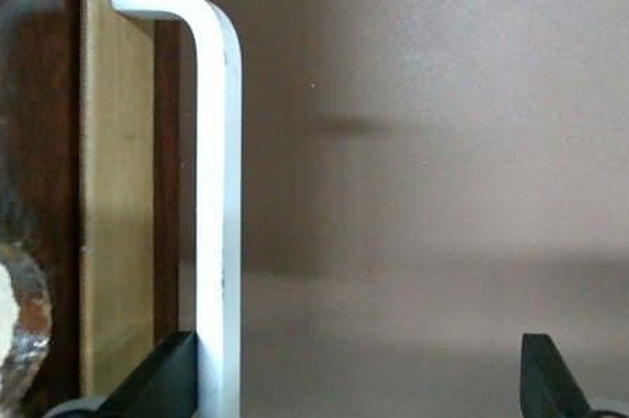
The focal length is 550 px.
Is the white handle leftward or rightward of the gripper?
left

The white handle is how far from the camera? I need it in centimeters.
14.7

